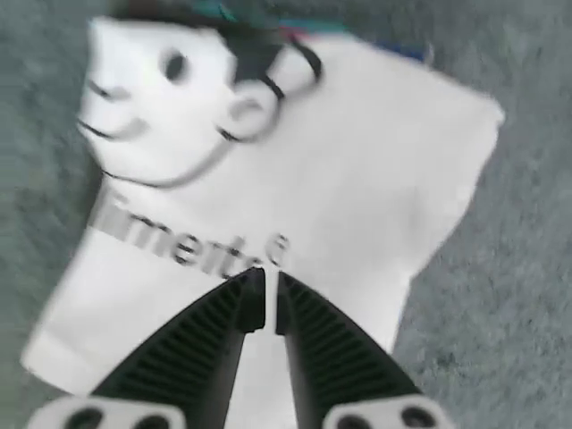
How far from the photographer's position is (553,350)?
0.964 ft

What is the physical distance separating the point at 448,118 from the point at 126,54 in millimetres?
187

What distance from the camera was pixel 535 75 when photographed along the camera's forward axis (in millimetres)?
260

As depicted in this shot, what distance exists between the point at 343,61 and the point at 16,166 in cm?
18.8

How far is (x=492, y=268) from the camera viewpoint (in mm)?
275

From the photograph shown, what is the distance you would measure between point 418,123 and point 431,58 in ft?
0.137

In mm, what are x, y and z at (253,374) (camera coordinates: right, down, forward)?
(-26, 99, 249)

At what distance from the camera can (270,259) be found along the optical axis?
0.244 metres

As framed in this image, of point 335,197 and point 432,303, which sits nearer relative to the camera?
point 335,197

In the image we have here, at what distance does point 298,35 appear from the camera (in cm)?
22.4

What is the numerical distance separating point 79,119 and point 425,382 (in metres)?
0.274

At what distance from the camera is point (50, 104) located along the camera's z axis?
21.4cm

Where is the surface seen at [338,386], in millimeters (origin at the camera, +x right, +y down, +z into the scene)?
(9, 36, 84)

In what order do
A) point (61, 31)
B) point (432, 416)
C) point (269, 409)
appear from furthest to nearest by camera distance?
point (269, 409) > point (61, 31) > point (432, 416)

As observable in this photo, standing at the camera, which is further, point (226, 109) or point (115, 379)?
point (226, 109)

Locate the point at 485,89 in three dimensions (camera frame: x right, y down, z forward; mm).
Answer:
(120, -79, 255)

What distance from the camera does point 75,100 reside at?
0.709ft

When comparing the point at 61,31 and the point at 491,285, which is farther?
the point at 491,285

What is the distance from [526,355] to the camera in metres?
0.290

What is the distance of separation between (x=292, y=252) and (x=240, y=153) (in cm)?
6.7

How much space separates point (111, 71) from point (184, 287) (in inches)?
4.96

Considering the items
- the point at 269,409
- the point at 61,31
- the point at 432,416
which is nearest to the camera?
the point at 432,416

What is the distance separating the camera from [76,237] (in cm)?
22.7
